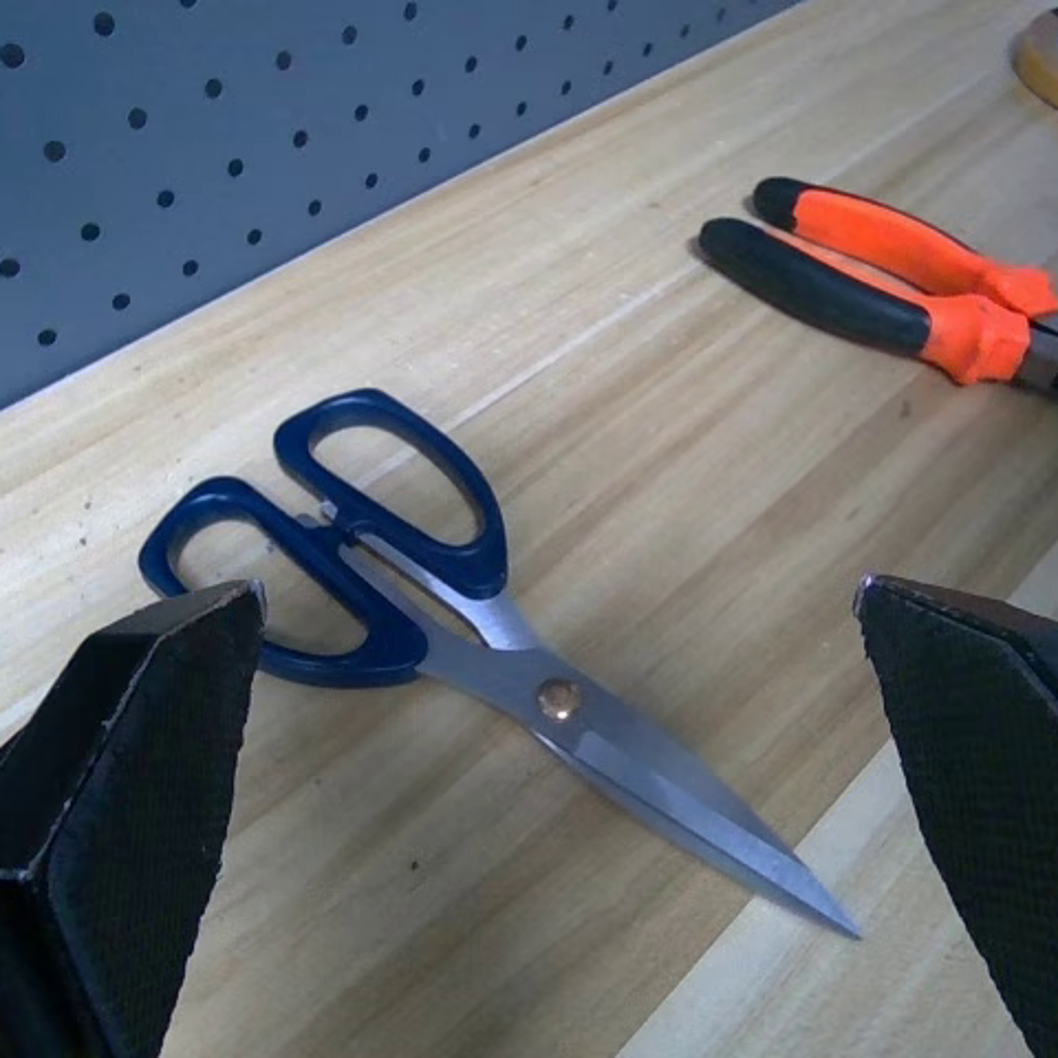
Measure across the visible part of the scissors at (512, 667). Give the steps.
True size ~ 14.8 cm
Opposite edges: (305, 516), (843, 908)
Size in pixels = sqrt((843 - 305)**2 + (908 - 516)**2) = 666 px
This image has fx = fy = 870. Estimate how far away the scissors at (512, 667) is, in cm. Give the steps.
Depth = focal length * true size / size in pixels = 870 * 14.8 / 666 = 19.3 cm
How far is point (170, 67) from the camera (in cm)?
24.2
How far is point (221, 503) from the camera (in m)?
0.223
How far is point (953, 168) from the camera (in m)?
0.321
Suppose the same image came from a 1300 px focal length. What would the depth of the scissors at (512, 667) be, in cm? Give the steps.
Depth = focal length * true size / size in pixels = 1300 * 14.8 / 666 = 28.9 cm
